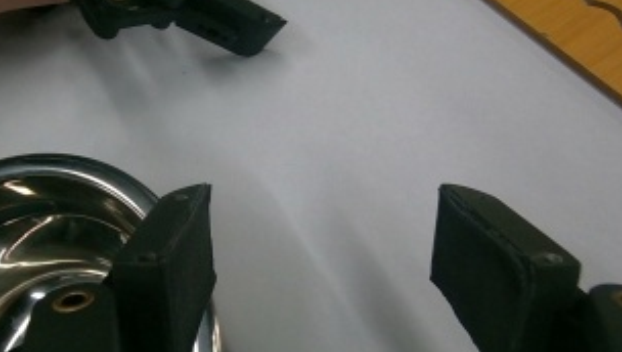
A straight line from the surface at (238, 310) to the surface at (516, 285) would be 10.4 cm long.
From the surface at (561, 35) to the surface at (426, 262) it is 10.3 cm.
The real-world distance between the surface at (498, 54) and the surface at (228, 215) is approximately 12.3 cm.
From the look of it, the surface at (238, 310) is 15.3 cm from the camera.
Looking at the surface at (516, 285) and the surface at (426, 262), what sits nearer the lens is the surface at (516, 285).
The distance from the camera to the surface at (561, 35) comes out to 17.6 cm.
